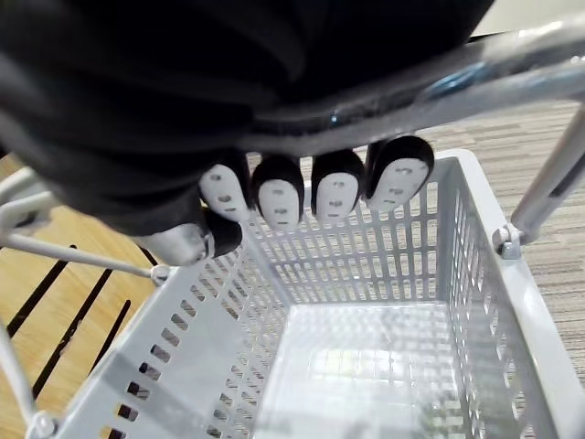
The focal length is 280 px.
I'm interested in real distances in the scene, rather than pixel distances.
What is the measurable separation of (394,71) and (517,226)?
11.4 cm

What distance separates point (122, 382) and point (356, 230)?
0.244m

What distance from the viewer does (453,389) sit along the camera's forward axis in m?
0.290

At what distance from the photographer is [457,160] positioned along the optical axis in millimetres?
219

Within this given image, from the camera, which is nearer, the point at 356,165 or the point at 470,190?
the point at 356,165

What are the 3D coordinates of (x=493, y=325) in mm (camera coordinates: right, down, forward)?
(122, 56, 162)

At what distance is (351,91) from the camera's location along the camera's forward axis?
0.065m

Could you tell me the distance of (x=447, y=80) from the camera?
58 millimetres

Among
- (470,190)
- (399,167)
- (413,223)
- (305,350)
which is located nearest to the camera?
(399,167)

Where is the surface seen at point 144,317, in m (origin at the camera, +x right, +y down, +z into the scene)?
(-0.111, 0.069, 0.218)

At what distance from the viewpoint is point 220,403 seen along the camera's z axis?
278 mm

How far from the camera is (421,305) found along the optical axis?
1.192ft

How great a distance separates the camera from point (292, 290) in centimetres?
39.9

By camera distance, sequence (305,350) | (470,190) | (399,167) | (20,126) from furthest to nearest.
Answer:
(305,350), (470,190), (399,167), (20,126)

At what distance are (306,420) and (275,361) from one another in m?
0.075

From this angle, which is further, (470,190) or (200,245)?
(470,190)

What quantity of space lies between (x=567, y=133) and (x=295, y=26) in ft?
0.312

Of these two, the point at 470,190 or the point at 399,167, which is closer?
the point at 399,167

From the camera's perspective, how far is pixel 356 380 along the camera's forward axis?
335mm

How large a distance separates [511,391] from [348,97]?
0.167 metres

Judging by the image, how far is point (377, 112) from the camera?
0.213 feet

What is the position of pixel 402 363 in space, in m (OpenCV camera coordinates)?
(0.140, 0.158, 0.328)

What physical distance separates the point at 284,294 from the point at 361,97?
0.363 m
